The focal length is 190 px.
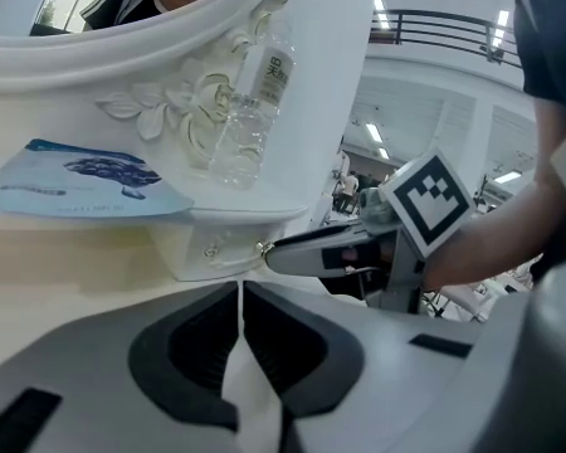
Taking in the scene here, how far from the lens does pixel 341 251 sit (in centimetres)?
17.0

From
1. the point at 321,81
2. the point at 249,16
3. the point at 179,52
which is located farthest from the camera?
the point at 321,81

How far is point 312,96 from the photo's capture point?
433mm

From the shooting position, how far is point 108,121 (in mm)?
122

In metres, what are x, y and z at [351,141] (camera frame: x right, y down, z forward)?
(1.528, -1.748, 3.826)

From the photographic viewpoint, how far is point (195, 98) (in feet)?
0.581

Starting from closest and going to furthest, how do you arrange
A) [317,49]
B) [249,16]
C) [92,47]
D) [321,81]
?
[92,47]
[249,16]
[317,49]
[321,81]

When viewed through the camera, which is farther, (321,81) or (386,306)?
(321,81)

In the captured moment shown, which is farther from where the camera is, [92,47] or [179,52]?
[179,52]

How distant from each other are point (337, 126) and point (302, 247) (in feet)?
2.099

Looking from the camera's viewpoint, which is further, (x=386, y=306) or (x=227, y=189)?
(x=227, y=189)

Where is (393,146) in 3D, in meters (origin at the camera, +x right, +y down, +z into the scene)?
(2.353, -1.546, 3.621)

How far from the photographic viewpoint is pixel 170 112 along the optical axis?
0.168 metres

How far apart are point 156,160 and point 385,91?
333.0 cm

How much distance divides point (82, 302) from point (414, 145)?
4.578 m

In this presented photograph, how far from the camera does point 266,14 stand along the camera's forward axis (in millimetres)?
175

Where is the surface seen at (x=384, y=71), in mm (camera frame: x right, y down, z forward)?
(1414, -1873, 1890)

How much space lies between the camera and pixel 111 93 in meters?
0.108

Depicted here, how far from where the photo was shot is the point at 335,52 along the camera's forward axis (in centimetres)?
42.3

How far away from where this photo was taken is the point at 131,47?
0.090m

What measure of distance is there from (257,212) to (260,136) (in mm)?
96

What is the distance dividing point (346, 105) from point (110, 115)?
2.488ft

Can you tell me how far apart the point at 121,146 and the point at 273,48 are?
20.4 centimetres
